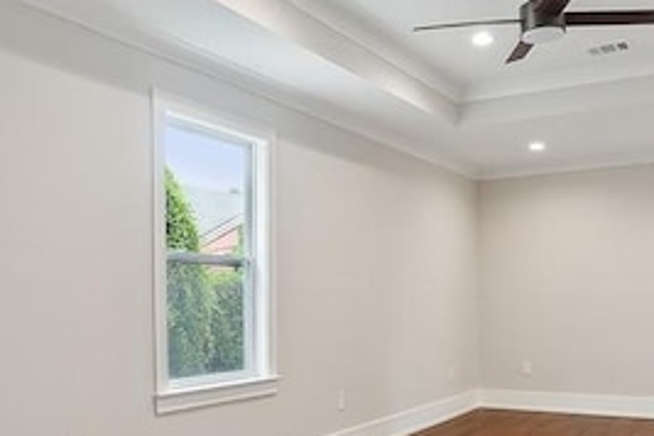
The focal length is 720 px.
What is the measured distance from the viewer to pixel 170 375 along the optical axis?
12.9 ft

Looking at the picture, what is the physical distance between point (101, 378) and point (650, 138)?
4846 millimetres

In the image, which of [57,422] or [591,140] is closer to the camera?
[57,422]

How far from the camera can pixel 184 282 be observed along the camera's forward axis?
415cm

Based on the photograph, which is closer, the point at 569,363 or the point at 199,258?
the point at 199,258

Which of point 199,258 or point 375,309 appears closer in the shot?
point 199,258

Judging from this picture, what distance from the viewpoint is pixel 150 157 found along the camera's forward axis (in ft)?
12.6

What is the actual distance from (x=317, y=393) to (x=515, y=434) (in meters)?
2.01

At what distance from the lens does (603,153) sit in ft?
21.9

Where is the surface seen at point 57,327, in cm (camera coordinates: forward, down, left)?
(329, 51, 121)

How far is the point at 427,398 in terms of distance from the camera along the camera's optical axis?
6378 mm

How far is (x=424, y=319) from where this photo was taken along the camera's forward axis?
21.1 feet

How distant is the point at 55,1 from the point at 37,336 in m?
1.48

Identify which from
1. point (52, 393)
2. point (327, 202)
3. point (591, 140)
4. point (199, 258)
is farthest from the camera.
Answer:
point (591, 140)

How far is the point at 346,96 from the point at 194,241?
1.41 metres

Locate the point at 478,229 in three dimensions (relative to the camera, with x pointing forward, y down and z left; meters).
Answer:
(7.64, 0.14, -1.64)

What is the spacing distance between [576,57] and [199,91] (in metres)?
2.55

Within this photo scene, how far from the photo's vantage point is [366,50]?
4.53 m

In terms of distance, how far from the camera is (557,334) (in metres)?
7.08

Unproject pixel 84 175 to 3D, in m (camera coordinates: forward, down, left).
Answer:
(3.50, -0.18, 1.13)

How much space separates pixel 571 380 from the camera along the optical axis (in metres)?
6.95

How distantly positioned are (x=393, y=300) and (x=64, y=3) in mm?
3444

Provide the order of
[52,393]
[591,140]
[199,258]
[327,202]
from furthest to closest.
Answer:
1. [591,140]
2. [327,202]
3. [199,258]
4. [52,393]
